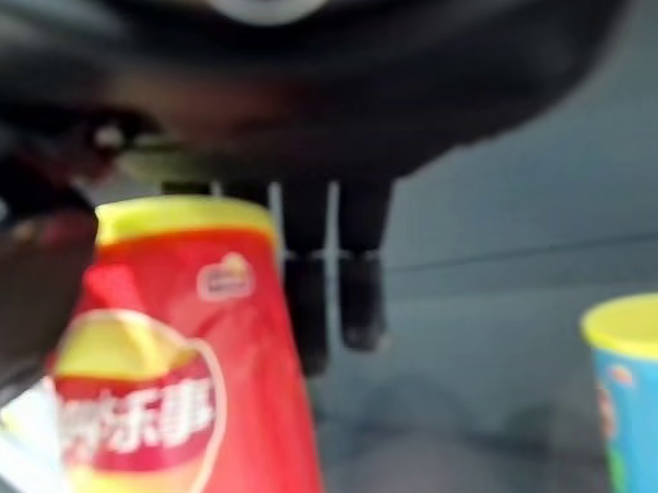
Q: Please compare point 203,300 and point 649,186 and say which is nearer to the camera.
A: point 203,300
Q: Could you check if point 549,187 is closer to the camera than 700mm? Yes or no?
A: Yes.
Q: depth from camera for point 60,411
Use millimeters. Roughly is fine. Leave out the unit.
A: 75
